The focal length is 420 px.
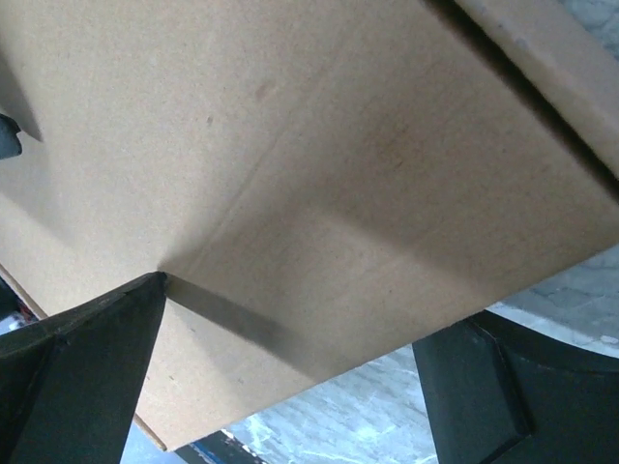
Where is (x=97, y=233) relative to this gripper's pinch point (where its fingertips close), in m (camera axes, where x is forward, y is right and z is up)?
(0.008, -0.072, 0.017)

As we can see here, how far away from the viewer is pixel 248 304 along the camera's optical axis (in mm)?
124

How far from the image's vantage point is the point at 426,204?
78 millimetres

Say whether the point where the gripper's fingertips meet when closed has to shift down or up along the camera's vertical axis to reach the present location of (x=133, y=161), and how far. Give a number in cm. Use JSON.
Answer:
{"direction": "up", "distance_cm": 3.9}

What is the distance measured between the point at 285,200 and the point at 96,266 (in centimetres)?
11.5

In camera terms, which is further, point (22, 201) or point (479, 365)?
point (22, 201)

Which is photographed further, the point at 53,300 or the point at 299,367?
the point at 53,300

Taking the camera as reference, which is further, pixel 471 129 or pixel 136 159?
pixel 136 159

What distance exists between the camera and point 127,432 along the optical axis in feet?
0.391

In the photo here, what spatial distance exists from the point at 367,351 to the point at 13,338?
80mm

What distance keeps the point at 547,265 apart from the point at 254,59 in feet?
0.216

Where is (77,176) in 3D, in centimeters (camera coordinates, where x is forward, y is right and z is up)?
(14.4, -8.1, 1.9)

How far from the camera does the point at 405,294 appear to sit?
91mm

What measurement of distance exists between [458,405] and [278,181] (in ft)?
0.223

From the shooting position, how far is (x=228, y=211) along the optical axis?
109 mm

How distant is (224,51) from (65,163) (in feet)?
0.302

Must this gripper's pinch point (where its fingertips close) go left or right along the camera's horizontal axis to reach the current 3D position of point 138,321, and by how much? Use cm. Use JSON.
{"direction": "left", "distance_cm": 4.4}

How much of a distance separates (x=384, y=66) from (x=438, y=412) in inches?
3.58

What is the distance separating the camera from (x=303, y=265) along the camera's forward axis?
0.104 m

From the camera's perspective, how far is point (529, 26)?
62 mm

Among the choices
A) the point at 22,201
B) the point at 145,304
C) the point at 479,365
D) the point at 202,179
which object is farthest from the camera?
the point at 22,201

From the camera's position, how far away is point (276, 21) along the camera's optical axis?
0.076 meters

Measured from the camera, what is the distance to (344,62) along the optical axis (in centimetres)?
7.3

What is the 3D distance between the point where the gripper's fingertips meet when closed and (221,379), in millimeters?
46

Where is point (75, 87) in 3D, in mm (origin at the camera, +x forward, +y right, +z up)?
(120, -69, 42)

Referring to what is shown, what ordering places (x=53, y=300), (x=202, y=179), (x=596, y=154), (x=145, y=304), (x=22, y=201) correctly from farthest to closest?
(x=53, y=300) > (x=22, y=201) > (x=145, y=304) > (x=202, y=179) > (x=596, y=154)

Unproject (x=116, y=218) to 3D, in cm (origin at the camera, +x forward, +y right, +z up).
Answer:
(14.3, -6.7, 0.5)
